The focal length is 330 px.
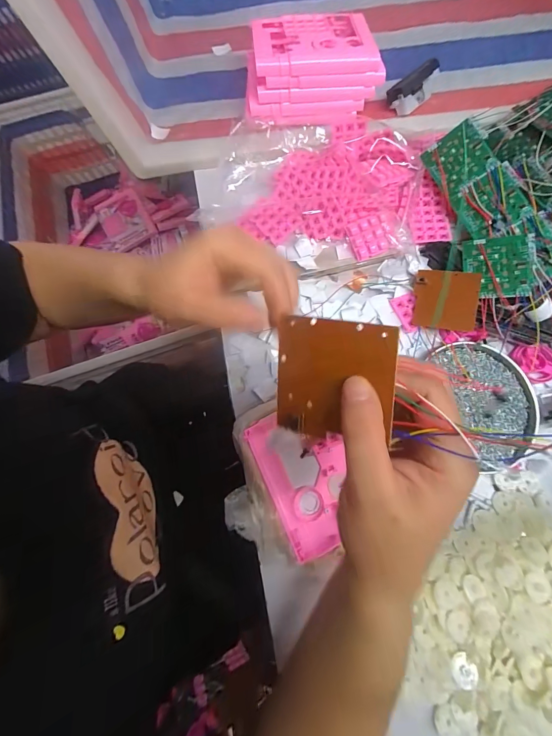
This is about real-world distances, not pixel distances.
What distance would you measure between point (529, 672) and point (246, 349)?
1.329 ft

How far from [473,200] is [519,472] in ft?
1.048

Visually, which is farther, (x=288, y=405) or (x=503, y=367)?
(x=503, y=367)

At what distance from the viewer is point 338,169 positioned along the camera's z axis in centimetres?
37.4

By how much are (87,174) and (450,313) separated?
1.294m

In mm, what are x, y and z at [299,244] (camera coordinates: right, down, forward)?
(34, -167, 396)

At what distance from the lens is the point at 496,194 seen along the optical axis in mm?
331

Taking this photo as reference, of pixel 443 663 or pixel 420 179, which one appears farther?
pixel 420 179

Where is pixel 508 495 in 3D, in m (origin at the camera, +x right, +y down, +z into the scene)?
(0.254, 0.129, 0.349)

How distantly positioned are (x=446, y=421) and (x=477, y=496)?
264 millimetres

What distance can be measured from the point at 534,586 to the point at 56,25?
0.730 m

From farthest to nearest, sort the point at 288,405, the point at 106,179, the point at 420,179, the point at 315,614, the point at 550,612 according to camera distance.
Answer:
1. the point at 106,179
2. the point at 420,179
3. the point at 550,612
4. the point at 315,614
5. the point at 288,405

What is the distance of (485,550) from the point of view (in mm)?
343

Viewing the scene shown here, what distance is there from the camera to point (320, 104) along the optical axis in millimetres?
390

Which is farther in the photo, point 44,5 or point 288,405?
point 44,5

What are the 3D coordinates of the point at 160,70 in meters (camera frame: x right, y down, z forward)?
(-0.189, -0.500, 0.483)

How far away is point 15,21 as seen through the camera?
1.164m

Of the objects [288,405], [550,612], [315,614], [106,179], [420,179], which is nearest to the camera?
[288,405]

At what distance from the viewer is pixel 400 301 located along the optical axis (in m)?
0.391

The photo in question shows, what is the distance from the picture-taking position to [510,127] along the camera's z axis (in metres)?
0.335

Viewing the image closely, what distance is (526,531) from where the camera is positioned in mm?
339

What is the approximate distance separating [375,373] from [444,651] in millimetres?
320

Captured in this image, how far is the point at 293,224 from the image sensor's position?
1.325 feet
